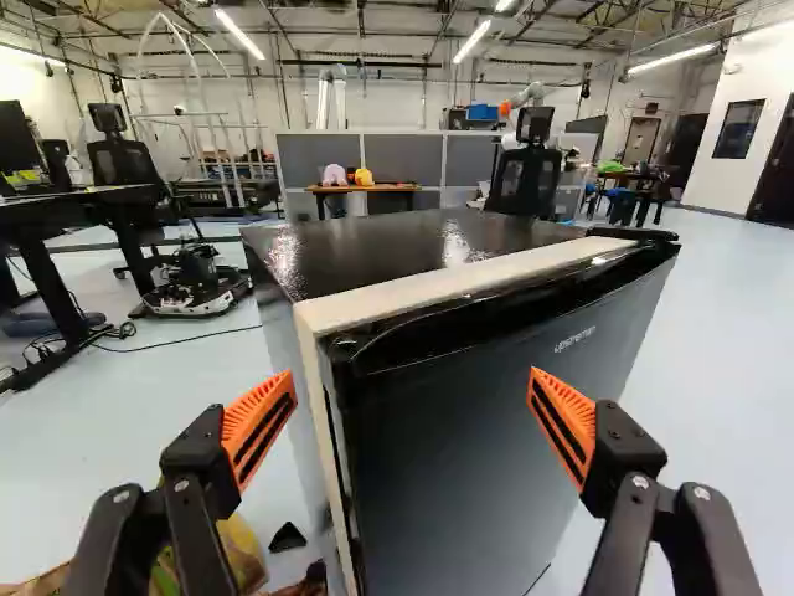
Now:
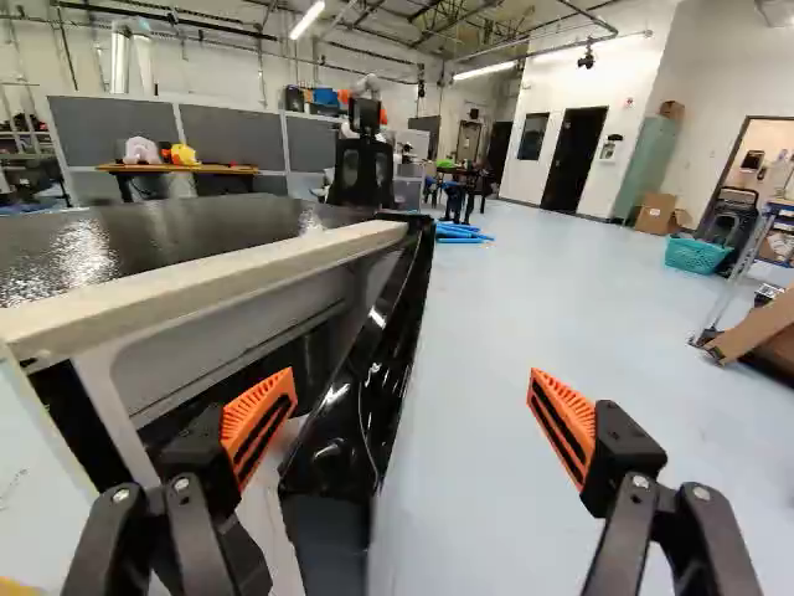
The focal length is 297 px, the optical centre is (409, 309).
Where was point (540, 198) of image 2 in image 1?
[746, 206]
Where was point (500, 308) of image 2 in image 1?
[686, 345]
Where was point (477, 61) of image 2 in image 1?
[660, 50]
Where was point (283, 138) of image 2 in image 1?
[443, 156]
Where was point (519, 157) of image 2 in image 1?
[715, 155]
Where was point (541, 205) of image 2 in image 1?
[747, 215]
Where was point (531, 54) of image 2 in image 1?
[738, 32]
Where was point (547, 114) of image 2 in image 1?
[761, 101]
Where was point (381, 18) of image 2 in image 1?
[546, 24]
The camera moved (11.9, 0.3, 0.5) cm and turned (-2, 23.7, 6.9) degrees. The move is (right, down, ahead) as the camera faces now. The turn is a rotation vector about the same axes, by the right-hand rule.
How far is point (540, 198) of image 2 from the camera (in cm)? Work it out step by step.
Match in image 1: (746, 206)
Lens distortion: too large to triangulate
Estimated depth ~ 706.2 cm
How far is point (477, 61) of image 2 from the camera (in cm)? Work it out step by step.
Match in image 1: (660, 50)
Lens distortion: too large to triangulate
Estimated depth ~ 765.2 cm
